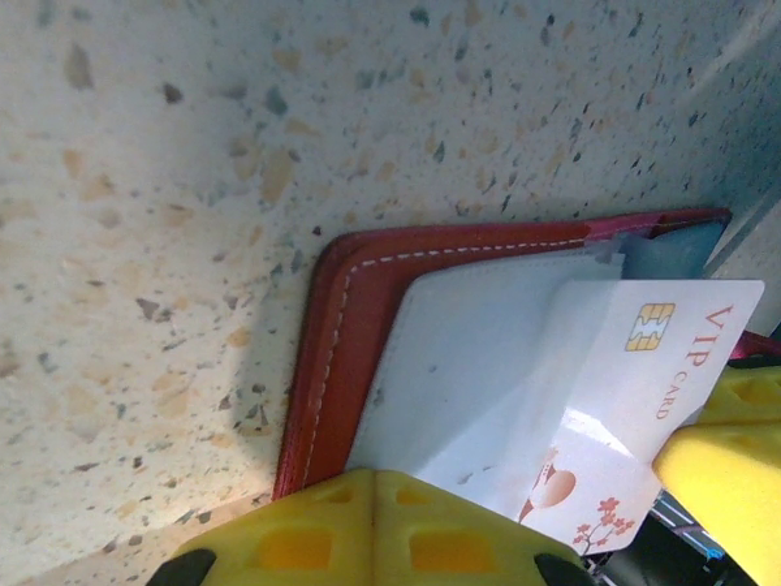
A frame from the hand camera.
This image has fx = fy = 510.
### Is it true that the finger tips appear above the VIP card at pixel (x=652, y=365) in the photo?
No.

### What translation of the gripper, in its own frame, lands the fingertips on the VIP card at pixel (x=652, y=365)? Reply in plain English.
The gripper-frame move from the fingertips to the VIP card at pixel (x=652, y=365) is 63 millimeters right, 11 millimeters up and 29 millimeters forward.

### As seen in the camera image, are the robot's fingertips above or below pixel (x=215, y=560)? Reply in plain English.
The robot's fingertips appear above pixel (x=215, y=560) in the camera image.

